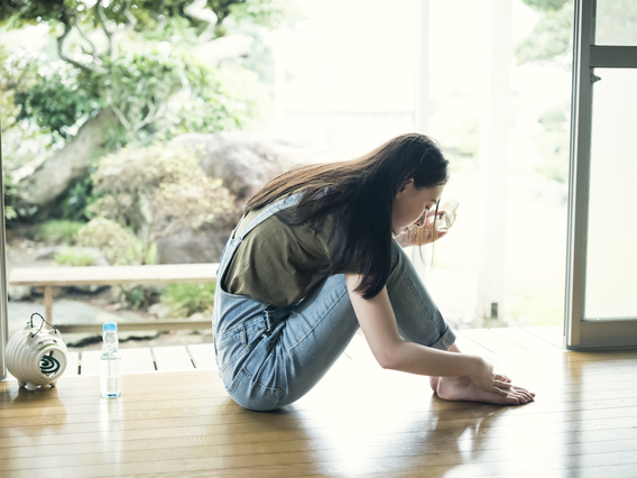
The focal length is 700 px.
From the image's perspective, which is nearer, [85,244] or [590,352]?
[590,352]

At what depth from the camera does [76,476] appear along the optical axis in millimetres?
1604

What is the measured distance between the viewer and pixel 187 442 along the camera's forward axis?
1802 millimetres

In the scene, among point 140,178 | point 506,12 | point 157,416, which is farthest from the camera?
point 140,178

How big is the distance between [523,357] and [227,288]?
131 cm

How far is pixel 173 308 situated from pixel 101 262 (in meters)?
0.73

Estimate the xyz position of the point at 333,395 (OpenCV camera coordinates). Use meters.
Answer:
(0.05, 0.49, 2.19)

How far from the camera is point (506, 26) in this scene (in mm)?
3967

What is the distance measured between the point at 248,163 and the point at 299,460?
406 cm

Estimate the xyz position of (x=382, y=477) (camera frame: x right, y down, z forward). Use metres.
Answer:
(0.15, 0.55, 1.61)

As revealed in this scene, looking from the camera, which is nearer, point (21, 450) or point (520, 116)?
point (21, 450)

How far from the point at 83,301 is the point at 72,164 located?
1.16 meters

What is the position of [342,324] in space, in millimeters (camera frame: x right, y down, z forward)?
(61, 218, 1782)

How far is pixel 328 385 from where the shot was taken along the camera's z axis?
2.30 meters

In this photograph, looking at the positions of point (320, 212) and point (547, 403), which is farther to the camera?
point (547, 403)

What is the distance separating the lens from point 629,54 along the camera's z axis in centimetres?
267

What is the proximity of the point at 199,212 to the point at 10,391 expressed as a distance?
11.1 ft

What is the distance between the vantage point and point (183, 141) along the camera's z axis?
566 centimetres

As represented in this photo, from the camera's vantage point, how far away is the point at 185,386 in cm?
229

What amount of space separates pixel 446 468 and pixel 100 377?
1.21m

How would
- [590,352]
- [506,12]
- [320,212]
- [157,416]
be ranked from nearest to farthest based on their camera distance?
[320,212]
[157,416]
[590,352]
[506,12]

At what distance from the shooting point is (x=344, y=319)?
1780mm

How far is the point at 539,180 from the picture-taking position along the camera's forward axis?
20.5 feet
